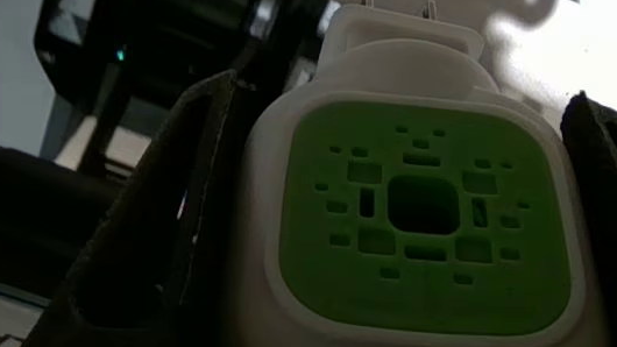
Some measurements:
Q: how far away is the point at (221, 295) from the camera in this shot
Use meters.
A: 0.093 m
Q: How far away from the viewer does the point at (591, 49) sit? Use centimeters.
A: 29.4 cm
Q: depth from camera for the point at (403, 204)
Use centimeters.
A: 9.8 cm
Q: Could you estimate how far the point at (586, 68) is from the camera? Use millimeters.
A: 299 mm
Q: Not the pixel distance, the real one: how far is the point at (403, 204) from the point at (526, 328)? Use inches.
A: 0.9 in
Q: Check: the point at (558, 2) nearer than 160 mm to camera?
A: Nope
